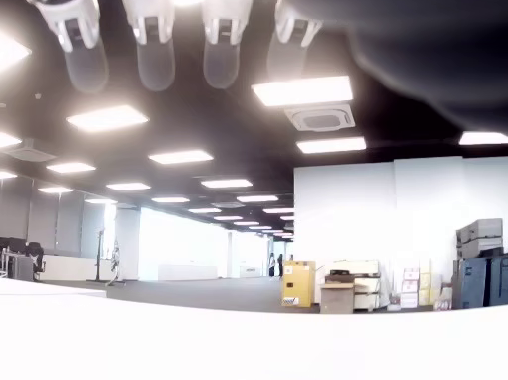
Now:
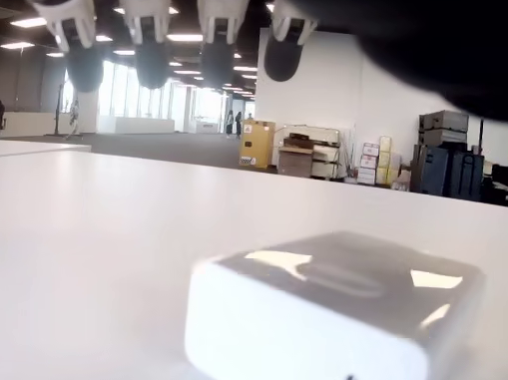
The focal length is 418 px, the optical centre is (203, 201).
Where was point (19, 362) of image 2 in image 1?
out of view
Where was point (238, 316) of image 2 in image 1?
out of view
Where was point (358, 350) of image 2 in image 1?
out of view
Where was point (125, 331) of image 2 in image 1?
out of view
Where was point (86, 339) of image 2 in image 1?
out of view
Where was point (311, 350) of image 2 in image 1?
out of view
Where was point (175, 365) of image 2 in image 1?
out of view
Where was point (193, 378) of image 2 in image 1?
out of view
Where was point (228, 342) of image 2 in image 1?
out of view
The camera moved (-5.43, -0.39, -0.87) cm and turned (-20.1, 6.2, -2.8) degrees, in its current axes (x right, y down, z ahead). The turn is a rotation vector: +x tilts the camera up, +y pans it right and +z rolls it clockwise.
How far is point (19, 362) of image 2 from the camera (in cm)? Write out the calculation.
Match in image 1: out of view, so can't triangulate
Estimated depth: about 8.9 cm
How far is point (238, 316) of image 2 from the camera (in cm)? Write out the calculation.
Match in image 1: out of view, so can't triangulate
Estimated depth: about 8.6 cm
